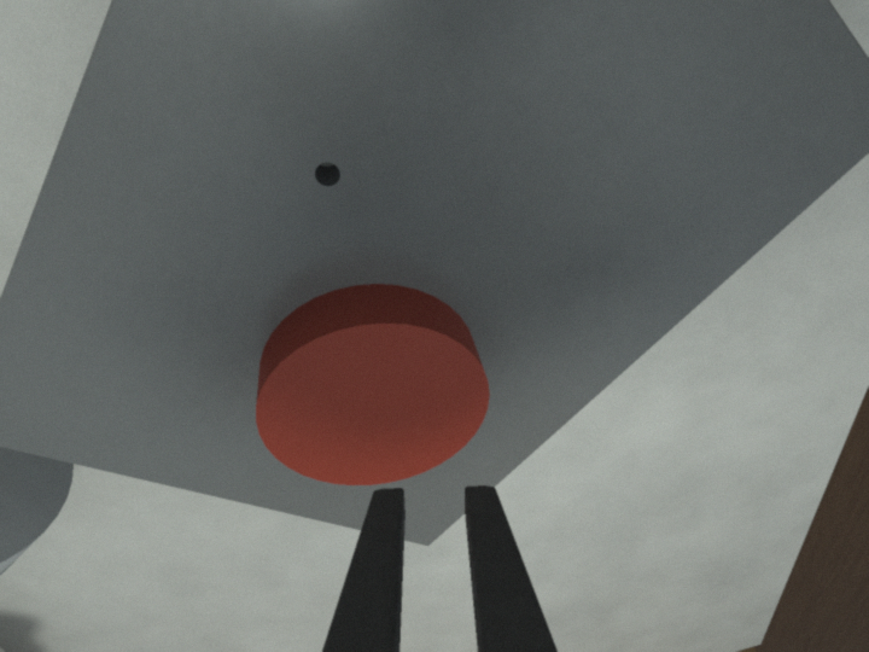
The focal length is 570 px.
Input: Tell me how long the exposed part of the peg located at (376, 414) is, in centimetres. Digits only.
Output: 1.4
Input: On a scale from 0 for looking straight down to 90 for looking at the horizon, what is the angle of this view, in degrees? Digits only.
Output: 40
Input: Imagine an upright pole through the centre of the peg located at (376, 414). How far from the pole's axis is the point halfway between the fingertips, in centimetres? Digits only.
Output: 1.1
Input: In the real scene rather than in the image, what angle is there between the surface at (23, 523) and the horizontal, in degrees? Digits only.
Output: 90
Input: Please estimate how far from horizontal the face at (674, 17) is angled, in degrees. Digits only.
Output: 0
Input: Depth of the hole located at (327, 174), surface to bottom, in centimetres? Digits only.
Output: 0.9
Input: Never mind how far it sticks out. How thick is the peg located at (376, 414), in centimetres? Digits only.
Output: 5.2
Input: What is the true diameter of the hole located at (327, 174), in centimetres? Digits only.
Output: 0.5
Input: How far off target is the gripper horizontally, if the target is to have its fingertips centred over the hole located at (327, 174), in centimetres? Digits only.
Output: 4.5
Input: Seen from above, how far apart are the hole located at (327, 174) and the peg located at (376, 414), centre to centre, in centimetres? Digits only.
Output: 5.2
